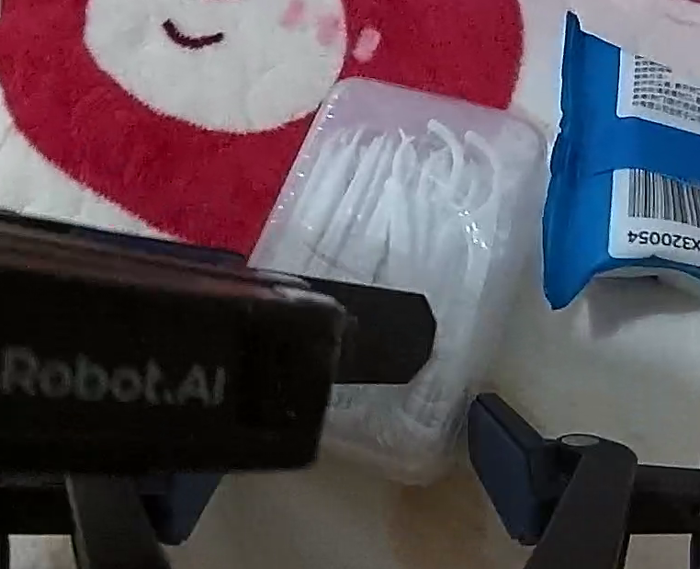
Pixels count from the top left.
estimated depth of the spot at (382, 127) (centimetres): 18
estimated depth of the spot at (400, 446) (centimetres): 16
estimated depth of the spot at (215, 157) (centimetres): 21
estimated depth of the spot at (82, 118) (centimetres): 22
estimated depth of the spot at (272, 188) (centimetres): 20
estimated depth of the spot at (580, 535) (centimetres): 7
